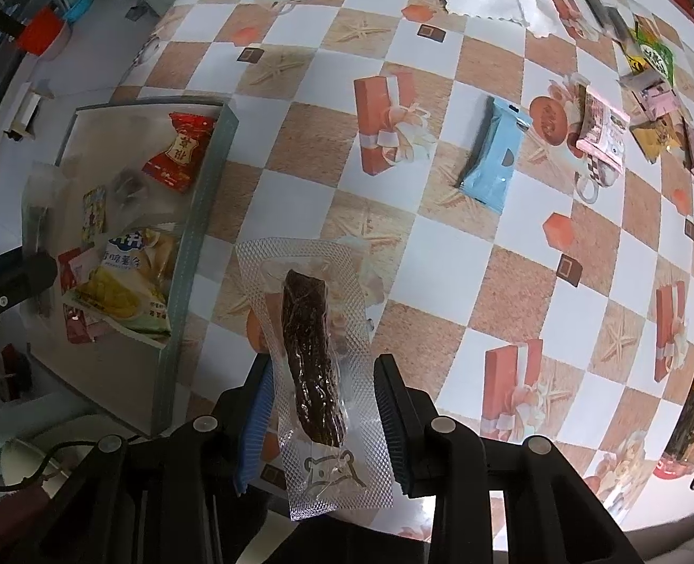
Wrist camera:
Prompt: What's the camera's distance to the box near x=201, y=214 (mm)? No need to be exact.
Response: 240 mm

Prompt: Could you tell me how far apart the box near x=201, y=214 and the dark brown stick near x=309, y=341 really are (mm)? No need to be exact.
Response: 169 mm

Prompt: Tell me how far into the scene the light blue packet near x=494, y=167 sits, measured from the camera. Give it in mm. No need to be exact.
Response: 222 mm

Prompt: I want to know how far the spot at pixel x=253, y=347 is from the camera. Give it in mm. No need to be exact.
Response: 247 mm

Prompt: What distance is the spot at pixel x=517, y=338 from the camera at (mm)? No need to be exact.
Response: 228 mm

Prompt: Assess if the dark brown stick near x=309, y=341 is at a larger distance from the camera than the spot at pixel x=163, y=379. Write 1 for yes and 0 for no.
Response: 0

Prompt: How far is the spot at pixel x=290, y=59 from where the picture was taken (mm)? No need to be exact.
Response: 252 mm

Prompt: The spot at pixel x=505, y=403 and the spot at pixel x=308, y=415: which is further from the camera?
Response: The spot at pixel x=505, y=403

